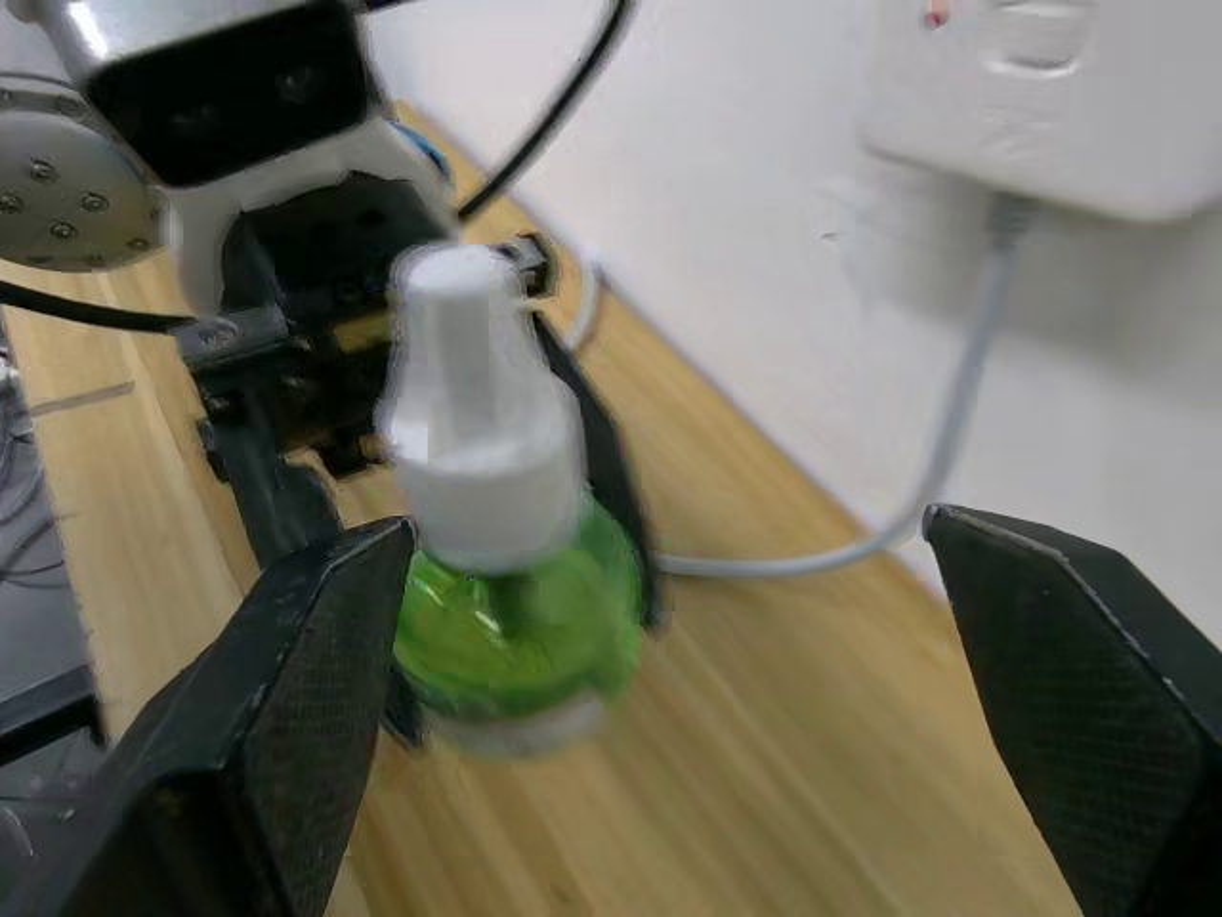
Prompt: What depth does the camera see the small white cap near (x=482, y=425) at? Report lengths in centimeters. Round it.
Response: Roughly 10 cm.

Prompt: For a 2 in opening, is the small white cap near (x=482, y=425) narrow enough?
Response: Yes.

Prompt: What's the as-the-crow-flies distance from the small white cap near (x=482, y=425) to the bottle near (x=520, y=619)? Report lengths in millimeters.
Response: About 34 mm, straight-line.

